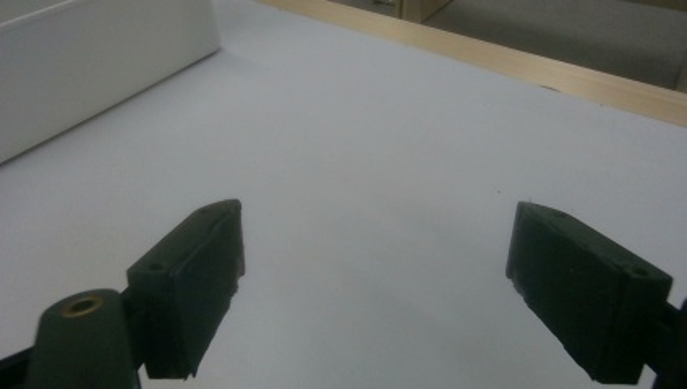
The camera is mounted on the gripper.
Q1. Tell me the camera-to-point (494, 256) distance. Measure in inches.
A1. 8.7

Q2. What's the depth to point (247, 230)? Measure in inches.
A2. 9.5

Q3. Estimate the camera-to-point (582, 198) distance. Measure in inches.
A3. 9.6

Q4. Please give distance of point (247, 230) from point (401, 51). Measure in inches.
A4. 10.6

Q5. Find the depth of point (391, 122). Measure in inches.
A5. 12.2

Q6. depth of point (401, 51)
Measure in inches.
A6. 15.3

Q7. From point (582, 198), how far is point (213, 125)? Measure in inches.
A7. 11.9

